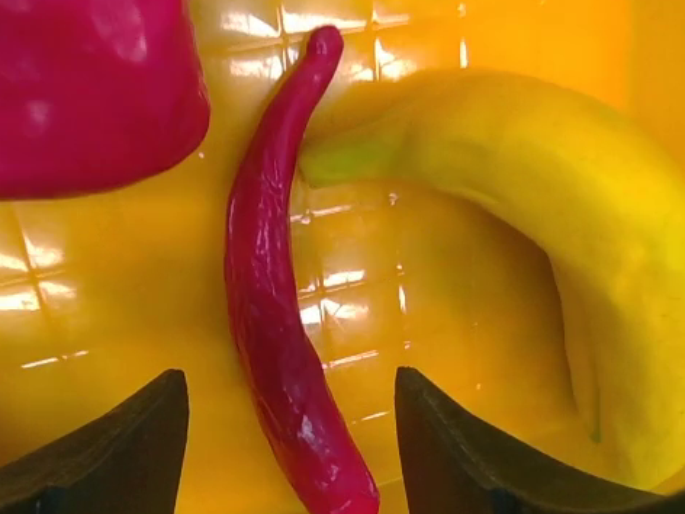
Tell me the sideways distance I'd have to cover to line up with the banana @ column 549, row 158.
=> 2.3 in right
Give the along-axis distance from the fingertip plane to the banana @ column 549, row 158.
=> 0.9 in
gap between jaw tips and the red pepper @ column 304, row 427?
=> 1.0 in
